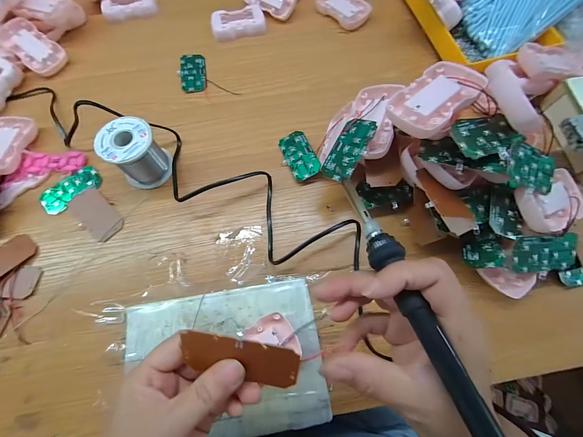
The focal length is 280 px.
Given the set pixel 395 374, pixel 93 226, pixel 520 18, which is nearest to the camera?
pixel 395 374

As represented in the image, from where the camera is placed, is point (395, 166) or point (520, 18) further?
point (520, 18)

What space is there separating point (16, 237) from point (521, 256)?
0.567m

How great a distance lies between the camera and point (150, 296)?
315 mm

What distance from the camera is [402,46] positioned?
435 mm

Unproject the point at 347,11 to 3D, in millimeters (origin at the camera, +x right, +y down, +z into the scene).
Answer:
(90, -333, 452)

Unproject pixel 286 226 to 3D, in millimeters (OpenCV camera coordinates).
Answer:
(-5, 10, 336)

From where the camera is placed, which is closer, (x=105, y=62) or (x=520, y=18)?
(x=520, y=18)

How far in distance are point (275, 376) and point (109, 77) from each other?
496 millimetres

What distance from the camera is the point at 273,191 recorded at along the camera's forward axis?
1.163 feet

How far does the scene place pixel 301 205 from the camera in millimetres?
345

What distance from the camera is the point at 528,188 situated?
0.255 meters

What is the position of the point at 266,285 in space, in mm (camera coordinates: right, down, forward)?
(-27, 76, 307)

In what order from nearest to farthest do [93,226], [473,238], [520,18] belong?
[473,238], [93,226], [520,18]

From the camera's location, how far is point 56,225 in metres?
0.345

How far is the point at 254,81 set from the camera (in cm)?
42.0

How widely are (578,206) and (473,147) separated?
0.475 ft

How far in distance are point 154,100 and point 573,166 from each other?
22.86 inches

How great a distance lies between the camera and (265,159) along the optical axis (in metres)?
0.378

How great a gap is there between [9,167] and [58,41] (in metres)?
0.231

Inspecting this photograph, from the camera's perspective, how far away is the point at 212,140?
15.19 inches

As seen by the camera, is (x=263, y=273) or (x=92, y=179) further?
(x=92, y=179)

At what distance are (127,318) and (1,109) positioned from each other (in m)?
0.378
